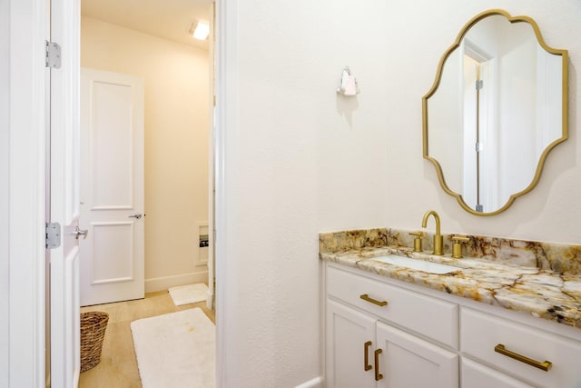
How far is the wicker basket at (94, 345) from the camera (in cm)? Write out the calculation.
Edges: (93, 311), (93, 367)
Real span ≈ 36.6 cm
Apparent span = 367 - 311 = 56 px
Focal length ≈ 300 px
Distance = focal length × real span / apparent span = 300 × 36.6 / 56 = 196.1 cm
